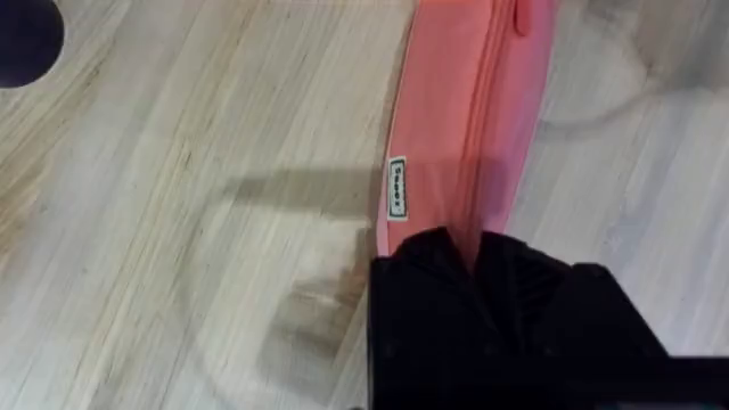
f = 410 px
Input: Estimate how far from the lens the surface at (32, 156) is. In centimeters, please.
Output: about 28.2 cm
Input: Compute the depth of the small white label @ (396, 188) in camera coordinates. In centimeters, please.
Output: about 21.5 cm
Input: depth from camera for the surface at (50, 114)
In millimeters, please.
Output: about 283 mm
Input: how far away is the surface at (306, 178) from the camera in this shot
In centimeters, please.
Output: about 28.3 cm
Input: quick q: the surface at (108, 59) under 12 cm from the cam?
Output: nope
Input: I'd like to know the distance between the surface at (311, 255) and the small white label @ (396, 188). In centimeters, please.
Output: about 9.4 cm
